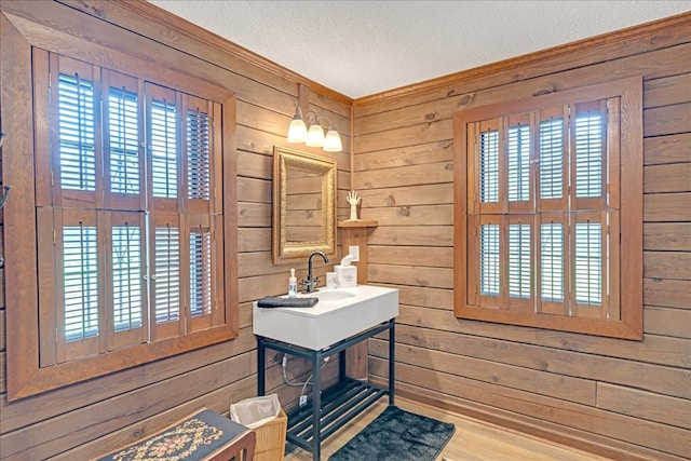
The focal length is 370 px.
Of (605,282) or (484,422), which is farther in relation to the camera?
(484,422)

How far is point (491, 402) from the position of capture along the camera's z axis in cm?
245

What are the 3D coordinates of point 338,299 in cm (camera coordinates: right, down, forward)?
(-5, 46, 247)

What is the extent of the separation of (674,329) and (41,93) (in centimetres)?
308

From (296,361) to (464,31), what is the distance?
222 cm

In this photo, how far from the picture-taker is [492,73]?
2404 millimetres

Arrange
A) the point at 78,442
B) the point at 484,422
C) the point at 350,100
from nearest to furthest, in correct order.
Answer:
1. the point at 78,442
2. the point at 484,422
3. the point at 350,100

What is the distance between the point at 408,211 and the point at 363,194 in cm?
43

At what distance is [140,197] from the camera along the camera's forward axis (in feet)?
5.62

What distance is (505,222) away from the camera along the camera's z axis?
2.37m

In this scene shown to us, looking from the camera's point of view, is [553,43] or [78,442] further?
[553,43]

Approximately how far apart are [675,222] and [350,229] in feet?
6.49

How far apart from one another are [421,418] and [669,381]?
4.56 feet

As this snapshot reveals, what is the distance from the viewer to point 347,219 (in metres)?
3.02

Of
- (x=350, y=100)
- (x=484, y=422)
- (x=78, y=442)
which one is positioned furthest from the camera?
(x=350, y=100)

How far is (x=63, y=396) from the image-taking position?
149cm

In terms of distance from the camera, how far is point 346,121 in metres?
3.00

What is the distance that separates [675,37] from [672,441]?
208cm

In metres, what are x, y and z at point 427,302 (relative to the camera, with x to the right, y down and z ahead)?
(0.59, 0.52, 2.71)

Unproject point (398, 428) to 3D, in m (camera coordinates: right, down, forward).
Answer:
(0.34, 1.26, 2.39)

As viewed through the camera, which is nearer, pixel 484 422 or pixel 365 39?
pixel 365 39

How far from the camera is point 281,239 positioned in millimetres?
2359

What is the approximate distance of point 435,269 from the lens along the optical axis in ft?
8.74
